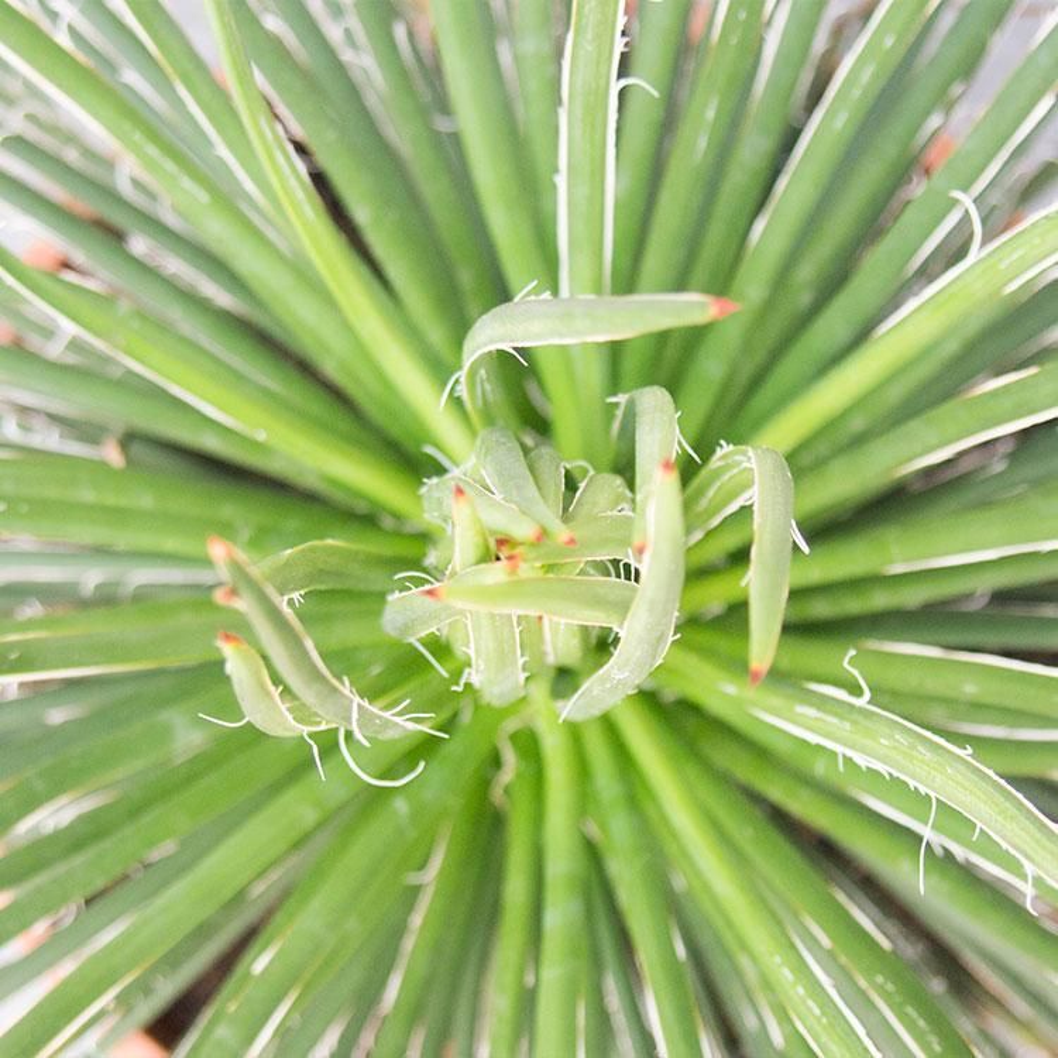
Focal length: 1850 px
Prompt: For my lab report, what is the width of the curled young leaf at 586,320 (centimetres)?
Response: 0.8

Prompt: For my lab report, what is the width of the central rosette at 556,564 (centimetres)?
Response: 6.0

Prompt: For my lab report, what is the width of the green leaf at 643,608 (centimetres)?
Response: 0.7

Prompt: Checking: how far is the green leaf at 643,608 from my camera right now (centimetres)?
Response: 28.6

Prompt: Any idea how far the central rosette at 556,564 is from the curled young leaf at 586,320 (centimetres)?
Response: 5.6

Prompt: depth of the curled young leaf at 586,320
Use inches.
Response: 11.5

